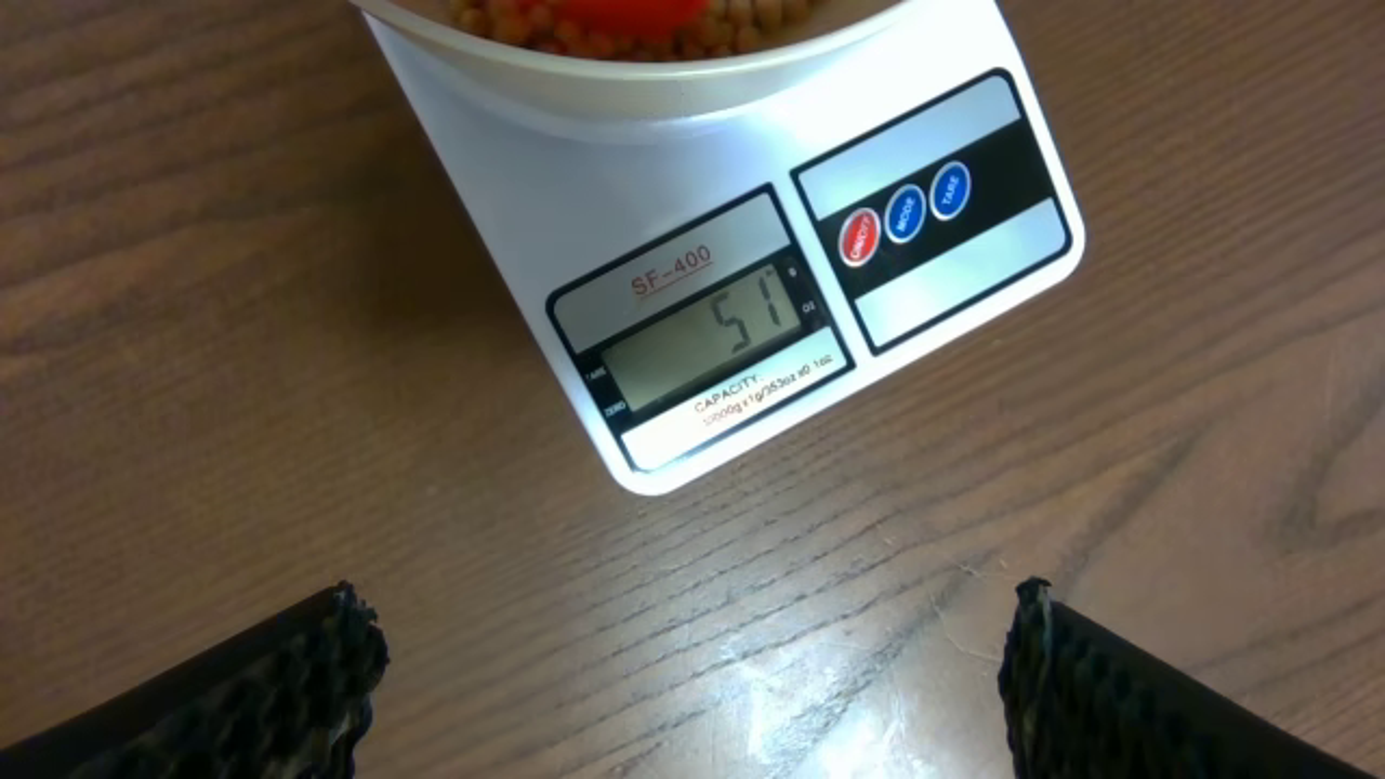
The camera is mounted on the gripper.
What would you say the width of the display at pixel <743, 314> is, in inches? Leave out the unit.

0.7

